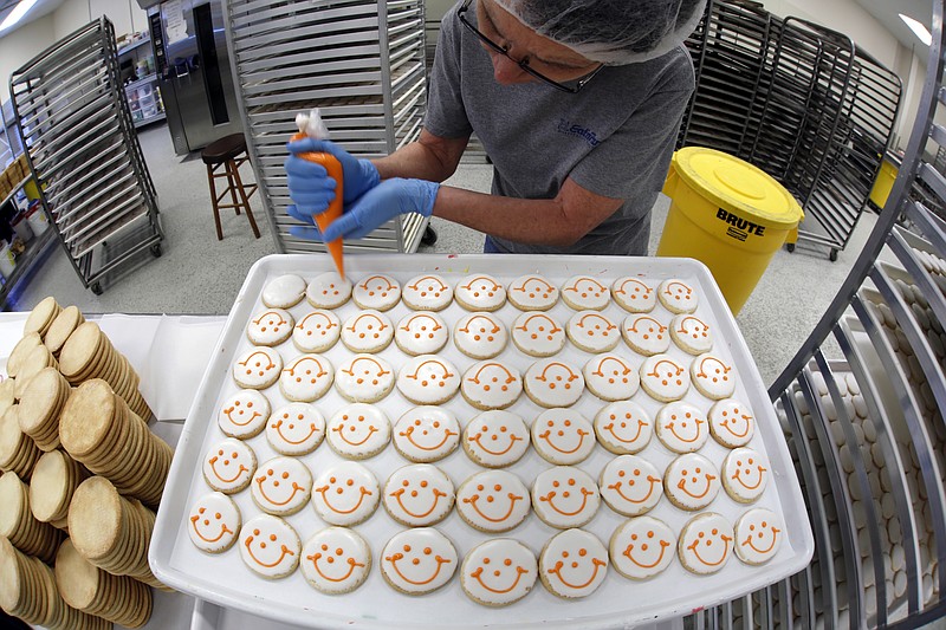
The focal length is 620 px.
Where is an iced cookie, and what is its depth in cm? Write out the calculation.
Position in the image: (418, 560)
Opposite edges: (381, 569), (455, 553)
Size in the image = √((455 − 381)² + (569 − 553)²) = 76 px
True size ≈ 7.5 cm
Distance = focal length × true size ÷ size in the image = 620 × 7.5 ÷ 76 = 61.2 cm
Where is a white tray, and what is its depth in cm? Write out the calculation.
Position in the image: (532, 533)
Opposite edges: (168, 481), (788, 453)
Size in the image = √((788 − 168)² + (481 − 453)²) = 621 px
True size ≈ 63.8 cm
Distance = focal length × true size ÷ size in the image = 620 × 63.8 ÷ 621 = 63.7 cm
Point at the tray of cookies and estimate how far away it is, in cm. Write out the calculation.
Position in the image: (480, 448)
Opposite edges: (177, 453), (783, 443)
Size in the image = √((783 − 177)² + (453 − 443)²) = 606 px
True size ≈ 66.7 cm
Distance = focal length × true size ÷ size in the image = 620 × 66.7 ÷ 606 = 68.2 cm
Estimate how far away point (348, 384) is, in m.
0.727
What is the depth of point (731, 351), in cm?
77.7
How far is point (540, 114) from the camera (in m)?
0.820
